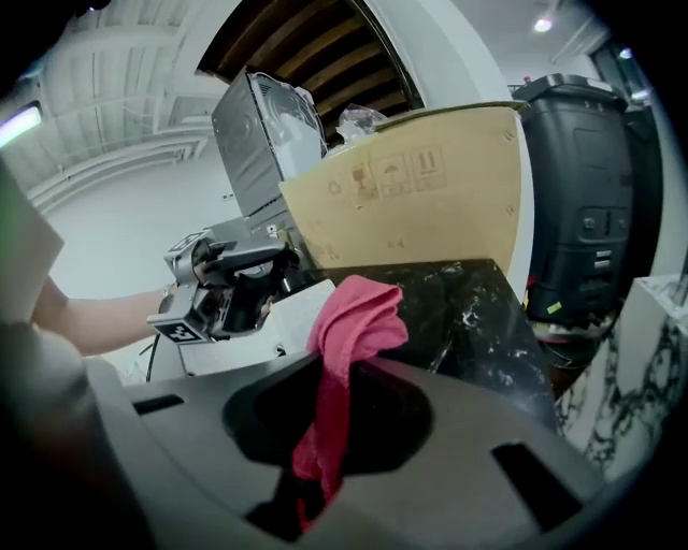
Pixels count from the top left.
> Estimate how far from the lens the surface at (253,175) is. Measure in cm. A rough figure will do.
76
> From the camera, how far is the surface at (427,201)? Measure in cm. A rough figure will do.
25
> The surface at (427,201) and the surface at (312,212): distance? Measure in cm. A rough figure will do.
26
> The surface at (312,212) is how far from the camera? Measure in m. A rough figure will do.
0.38
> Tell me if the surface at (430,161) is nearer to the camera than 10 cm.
No.
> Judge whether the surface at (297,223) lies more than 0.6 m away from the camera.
No.
